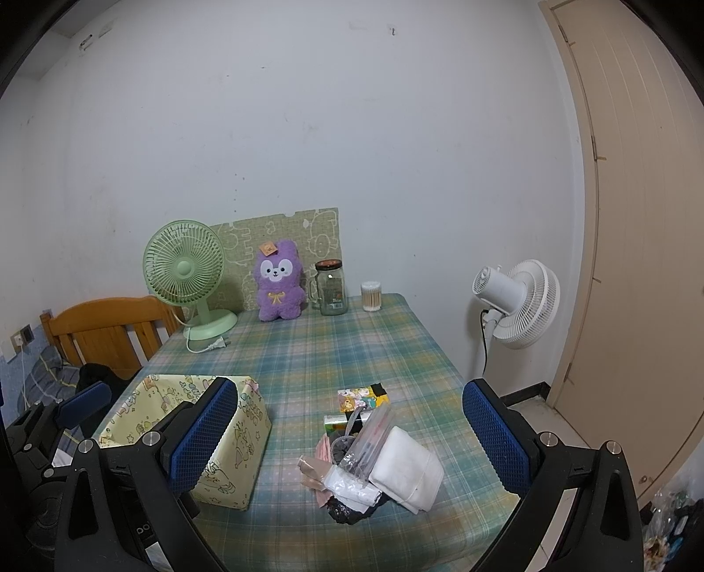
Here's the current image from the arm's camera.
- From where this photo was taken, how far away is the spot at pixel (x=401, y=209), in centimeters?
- That's 78 cm.
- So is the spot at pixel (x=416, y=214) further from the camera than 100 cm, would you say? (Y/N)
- N
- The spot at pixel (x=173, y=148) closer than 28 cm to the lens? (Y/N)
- N
